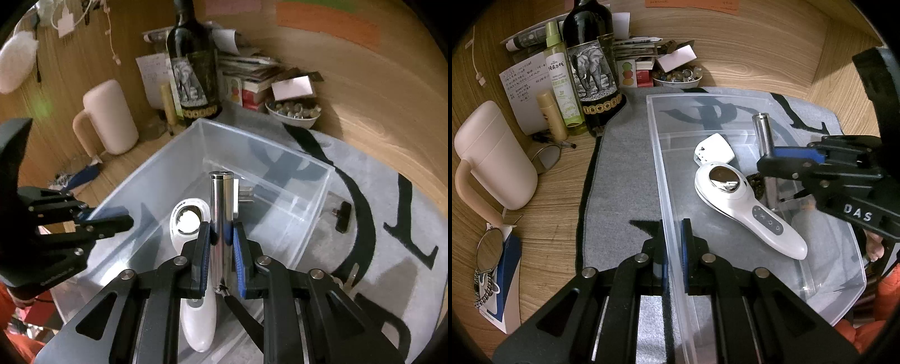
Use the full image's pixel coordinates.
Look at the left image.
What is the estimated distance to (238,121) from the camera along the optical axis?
30.5 centimetres

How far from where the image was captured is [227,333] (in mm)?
118

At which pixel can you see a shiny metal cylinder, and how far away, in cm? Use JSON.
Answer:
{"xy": [221, 201], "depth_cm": 10.8}

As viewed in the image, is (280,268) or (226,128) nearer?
(280,268)

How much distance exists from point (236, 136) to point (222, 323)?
19.2cm

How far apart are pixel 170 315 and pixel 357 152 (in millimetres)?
353

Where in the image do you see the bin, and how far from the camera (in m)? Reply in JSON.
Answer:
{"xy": [252, 139], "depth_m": 0.171}

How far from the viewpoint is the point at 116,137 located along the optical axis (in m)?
0.291

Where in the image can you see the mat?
[378,252]

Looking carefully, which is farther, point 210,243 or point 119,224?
point 119,224

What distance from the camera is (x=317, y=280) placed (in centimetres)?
6.1

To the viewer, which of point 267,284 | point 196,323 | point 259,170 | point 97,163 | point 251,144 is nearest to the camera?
point 267,284

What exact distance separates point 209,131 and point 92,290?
254 millimetres

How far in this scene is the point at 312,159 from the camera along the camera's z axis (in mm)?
142

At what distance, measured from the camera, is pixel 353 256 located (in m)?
0.146

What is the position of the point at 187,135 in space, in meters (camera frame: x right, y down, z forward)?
(-0.038, -0.059, 0.193)

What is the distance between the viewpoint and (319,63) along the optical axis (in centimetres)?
23.0

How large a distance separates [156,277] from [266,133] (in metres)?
0.282

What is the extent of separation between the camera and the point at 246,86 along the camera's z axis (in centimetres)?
26.5

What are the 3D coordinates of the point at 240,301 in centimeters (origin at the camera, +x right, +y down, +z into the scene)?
(1.9, 11.0, 13.9)
